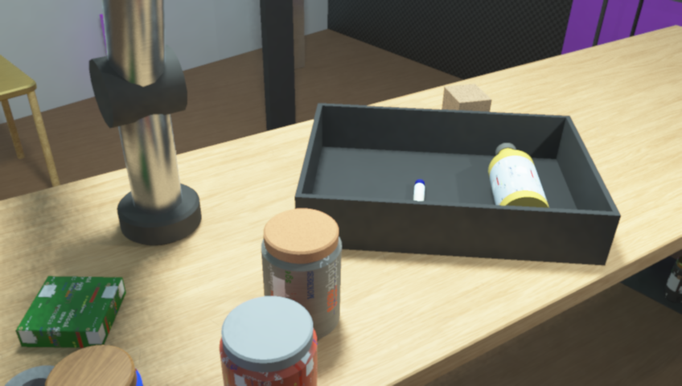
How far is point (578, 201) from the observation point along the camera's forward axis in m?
0.855

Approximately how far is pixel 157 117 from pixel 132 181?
0.312ft

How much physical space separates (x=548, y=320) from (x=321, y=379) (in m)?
1.462

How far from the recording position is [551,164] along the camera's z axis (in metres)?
0.960

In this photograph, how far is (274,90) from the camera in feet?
8.940

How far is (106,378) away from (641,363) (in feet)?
5.576

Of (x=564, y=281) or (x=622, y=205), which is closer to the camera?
(x=564, y=281)

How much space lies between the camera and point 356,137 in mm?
980

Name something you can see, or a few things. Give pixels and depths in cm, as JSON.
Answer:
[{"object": "bottle", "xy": [515, 178], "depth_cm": 80.7}, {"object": "jar", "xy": [269, 344], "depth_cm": 51.8}, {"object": "box", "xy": [71, 312], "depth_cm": 64.7}]

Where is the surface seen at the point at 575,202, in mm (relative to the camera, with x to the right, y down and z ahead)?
(325, 13, 869)

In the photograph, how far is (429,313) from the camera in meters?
0.691

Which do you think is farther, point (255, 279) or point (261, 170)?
point (261, 170)

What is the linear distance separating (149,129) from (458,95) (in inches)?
19.20

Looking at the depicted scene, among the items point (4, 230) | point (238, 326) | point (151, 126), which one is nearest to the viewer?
point (238, 326)

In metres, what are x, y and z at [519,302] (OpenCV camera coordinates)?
(0.202, 0.124, 0.707)

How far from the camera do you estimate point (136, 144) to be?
72.3cm

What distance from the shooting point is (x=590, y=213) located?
0.726 metres

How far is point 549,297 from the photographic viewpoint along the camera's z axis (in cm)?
71.6
